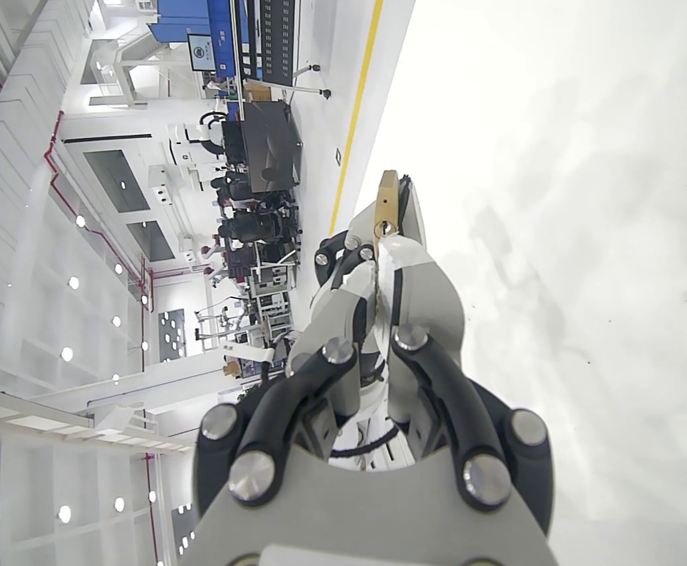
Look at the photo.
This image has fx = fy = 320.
Point (534, 368) nearer to the lens than point (292, 421)?
A) Yes
B) No
-> B)
Distance from camera: which is greater, point (679, 93) or point (608, 284)?
A) point (608, 284)
B) point (679, 93)
-> A)
Tell which is farther away: point (579, 413) or point (327, 282).
A) point (579, 413)
B) point (327, 282)
-> A)
How far away from the viewer does point (631, 345) sit?
A) 38.3 cm
B) 23.7 cm
-> B)
I need the actual distance from point (327, 282) to point (534, 368), not the on-screen one.
A) 13.4 cm
B) 26.5 cm
-> B)
Could you work out the distance between point (608, 284) and point (631, 345)?
A) 5.0 cm
B) 9.9 cm
C) 19.6 cm
D) 2.5 cm
-> A)
